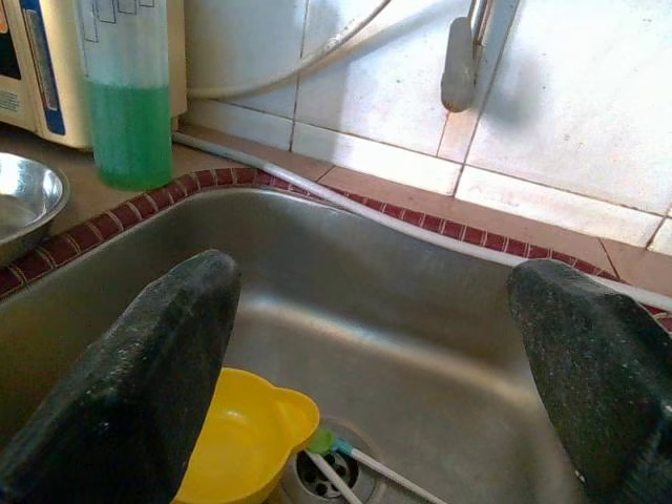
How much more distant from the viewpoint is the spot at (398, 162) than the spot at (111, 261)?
15.0 centimeters
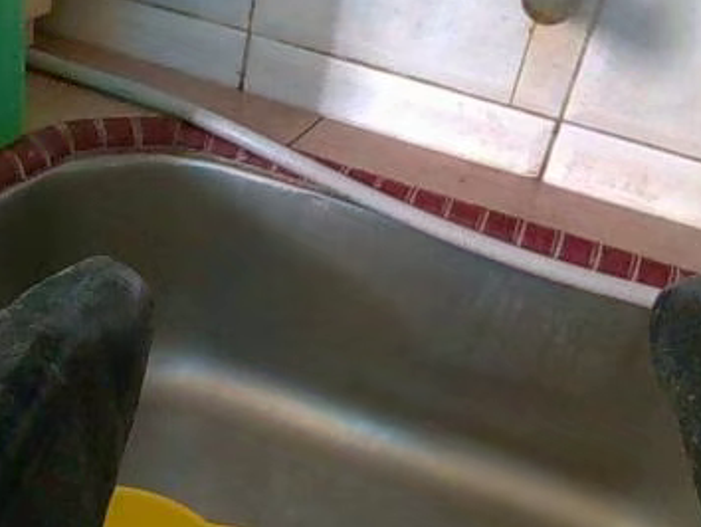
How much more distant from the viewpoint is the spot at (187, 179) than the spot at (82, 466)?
33.8 centimeters
